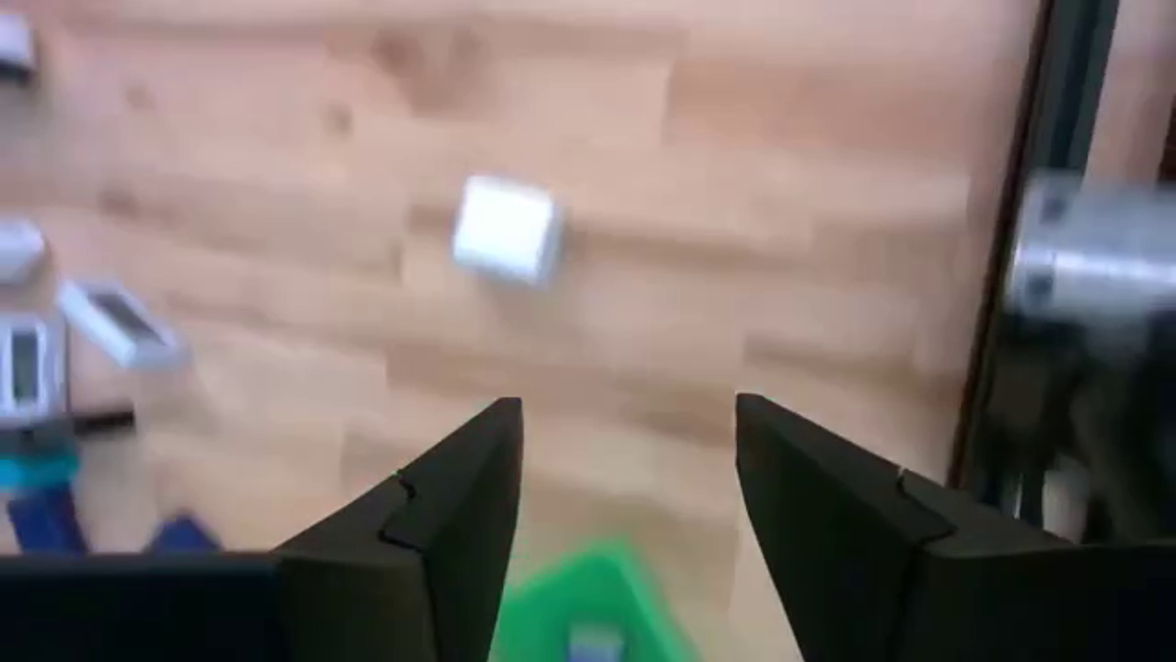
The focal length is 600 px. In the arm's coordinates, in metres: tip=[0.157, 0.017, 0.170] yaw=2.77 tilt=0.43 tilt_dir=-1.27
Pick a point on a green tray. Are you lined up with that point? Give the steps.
Green tray: at (594, 591)
Spot straight below the gripper: (711, 354)
Error right in the image ≈ -0.056 m
Error up in the image ≈ -0.120 m
Image right, in the arm's axes = (cos(yaw), sin(yaw)) = (cos(2.77), sin(2.77)) = (-0.932, 0.363)
Image up, in the arm's axes = (-sin(yaw), cos(yaw)) = (-0.363, -0.932)
Move = error right × image right + error up × image up = -0.056 × (-0.932, 0.363) + (-0.120) × (-0.363, -0.932) = (0.096, 0.092) m
New position = tip + move = (0.157, 0.017) + (0.096, 0.092) = (0.253, 0.109) m
Length of the move = √(0.096² + 0.092²) = 0.133 m
Lined up (within 0.02 m)? 0.133 ≥ 0.02, so no
